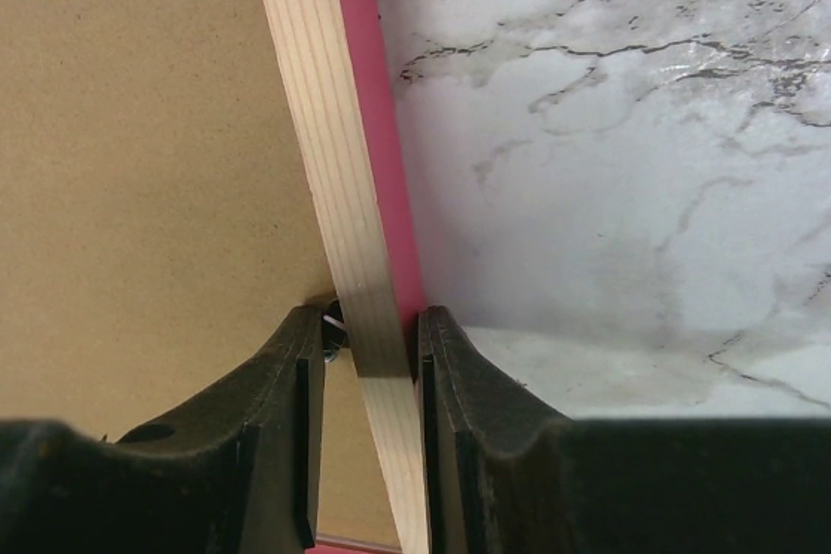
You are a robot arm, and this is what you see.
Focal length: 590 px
> How far do I need to slide sideways to line up with the pink bar at (407,298)?
right: 0.008 meters
